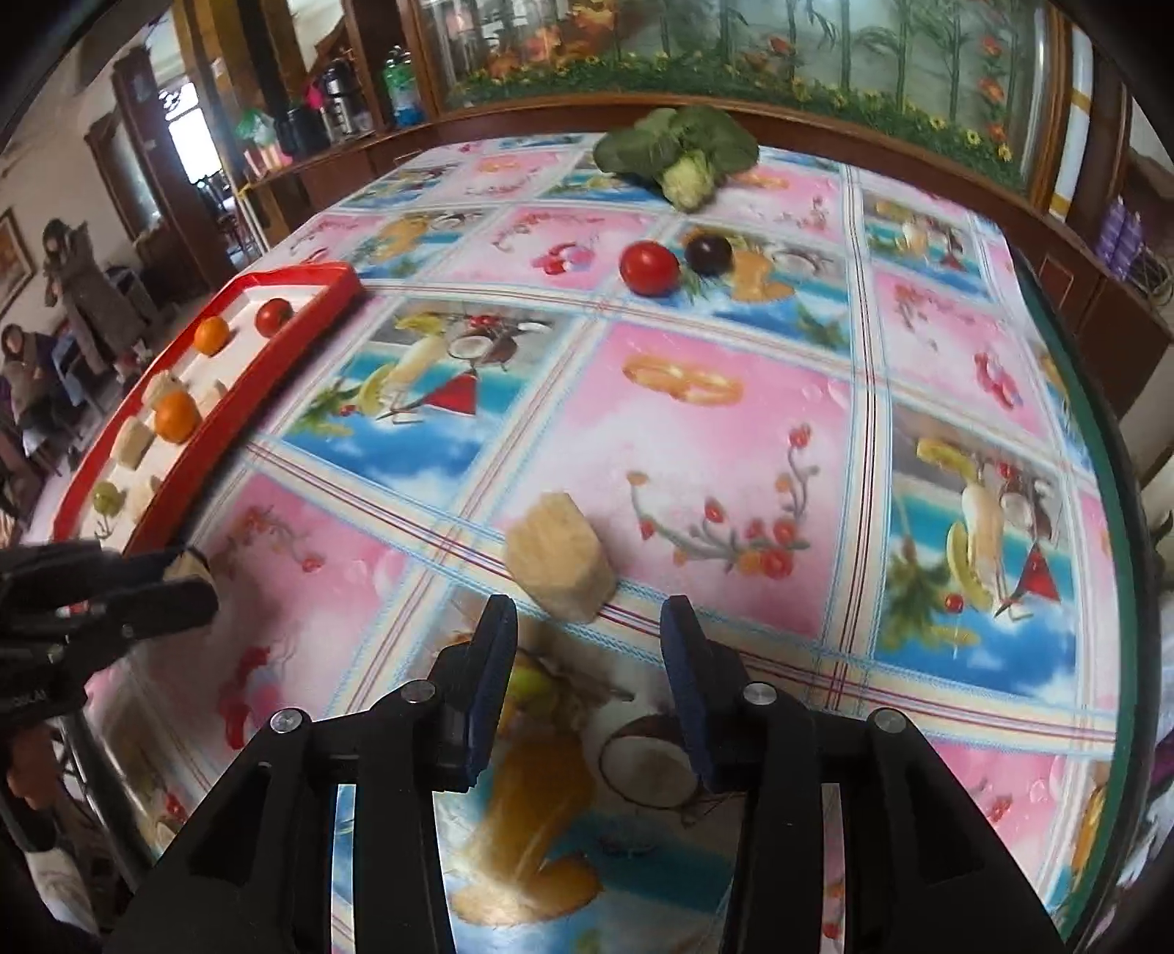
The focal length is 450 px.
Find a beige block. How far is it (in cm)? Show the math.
Pixel: (562, 555)
Edge pixels: (528, 595), (595, 531)
Span in pixels = √((595 - 528)² + (595 - 531)²) = 93 px
Physical span ≈ 2.5 cm
Distance from the camera = focal length × physical span / span in pixels = 450 × 2.5 / 93 = 12.1 cm
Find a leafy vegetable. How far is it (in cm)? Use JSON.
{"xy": [679, 158], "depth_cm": 27.6}
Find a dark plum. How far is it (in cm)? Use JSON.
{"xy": [710, 252], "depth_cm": 22.5}
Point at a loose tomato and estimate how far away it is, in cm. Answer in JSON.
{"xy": [650, 268], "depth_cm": 21.2}
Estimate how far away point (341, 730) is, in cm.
6.6
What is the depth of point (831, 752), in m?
0.060
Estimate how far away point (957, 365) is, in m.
0.188
